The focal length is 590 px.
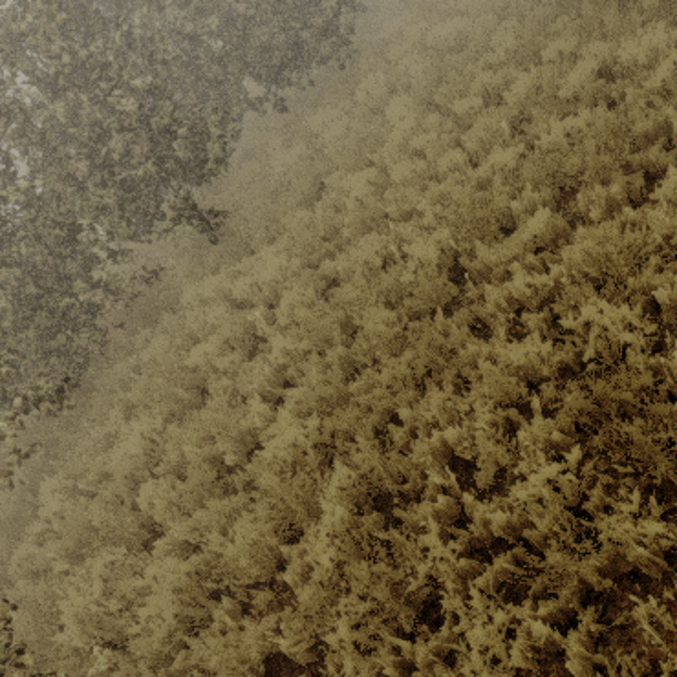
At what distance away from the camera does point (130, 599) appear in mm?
5906

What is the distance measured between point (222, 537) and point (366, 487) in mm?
1606

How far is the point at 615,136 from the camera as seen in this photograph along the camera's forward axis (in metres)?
6.04

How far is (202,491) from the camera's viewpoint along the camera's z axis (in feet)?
21.1

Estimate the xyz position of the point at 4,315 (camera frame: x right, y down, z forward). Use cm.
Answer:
(-491, -36, 916)

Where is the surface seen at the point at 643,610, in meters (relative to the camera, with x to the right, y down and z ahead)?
(1.76, 1.56, 3.27)

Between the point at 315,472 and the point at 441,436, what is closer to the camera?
the point at 441,436

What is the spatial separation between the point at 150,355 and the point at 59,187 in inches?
121

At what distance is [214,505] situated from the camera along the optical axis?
5.95 meters

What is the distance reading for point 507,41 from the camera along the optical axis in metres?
8.99

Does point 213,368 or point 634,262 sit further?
point 213,368

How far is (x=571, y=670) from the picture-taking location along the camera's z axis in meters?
3.25

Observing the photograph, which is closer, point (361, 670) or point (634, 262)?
point (361, 670)

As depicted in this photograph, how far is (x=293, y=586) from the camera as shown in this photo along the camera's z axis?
496 cm

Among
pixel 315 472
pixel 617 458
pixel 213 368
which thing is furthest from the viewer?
pixel 213 368

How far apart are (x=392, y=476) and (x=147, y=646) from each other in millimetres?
2572

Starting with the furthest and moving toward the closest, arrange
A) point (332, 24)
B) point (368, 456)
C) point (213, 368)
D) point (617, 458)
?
point (332, 24)
point (213, 368)
point (368, 456)
point (617, 458)

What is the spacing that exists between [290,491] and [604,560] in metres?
2.73

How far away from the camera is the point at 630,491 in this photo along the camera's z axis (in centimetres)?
398

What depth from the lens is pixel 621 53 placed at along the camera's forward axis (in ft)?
21.9

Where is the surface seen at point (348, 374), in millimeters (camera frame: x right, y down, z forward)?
(139, 405, 6813)

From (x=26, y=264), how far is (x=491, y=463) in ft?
27.1

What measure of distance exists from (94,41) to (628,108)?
8442 mm
